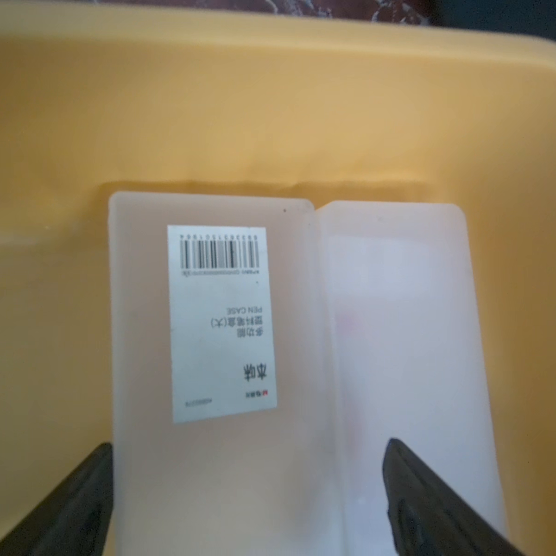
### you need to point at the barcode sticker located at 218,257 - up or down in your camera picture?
Up.

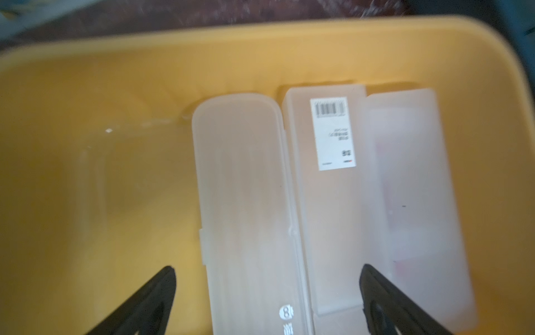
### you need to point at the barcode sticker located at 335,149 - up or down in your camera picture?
Up.

